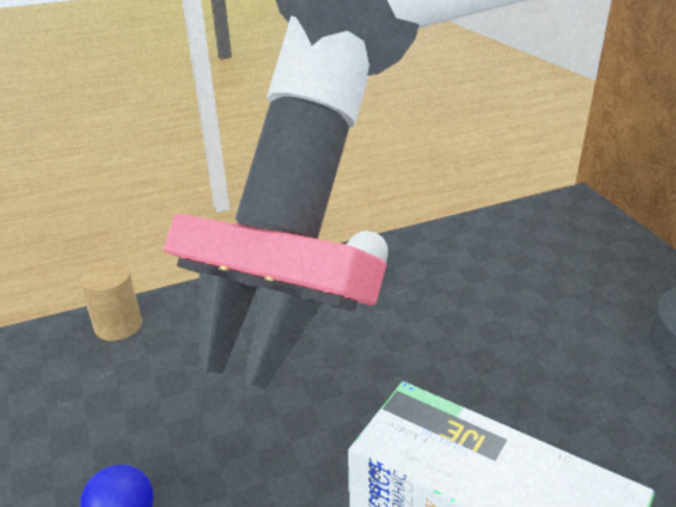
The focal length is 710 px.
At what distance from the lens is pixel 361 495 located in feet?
0.822

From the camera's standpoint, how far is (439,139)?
2831mm

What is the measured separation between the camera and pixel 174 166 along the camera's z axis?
269.4 centimetres

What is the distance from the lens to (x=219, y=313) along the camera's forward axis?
39.2 centimetres

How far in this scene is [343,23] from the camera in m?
0.381

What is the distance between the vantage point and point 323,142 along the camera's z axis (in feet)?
1.255

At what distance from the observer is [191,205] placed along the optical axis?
246.1cm

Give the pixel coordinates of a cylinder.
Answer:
(111,301)

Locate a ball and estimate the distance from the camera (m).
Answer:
(117, 500), 0.399 m

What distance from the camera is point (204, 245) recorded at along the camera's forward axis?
401mm
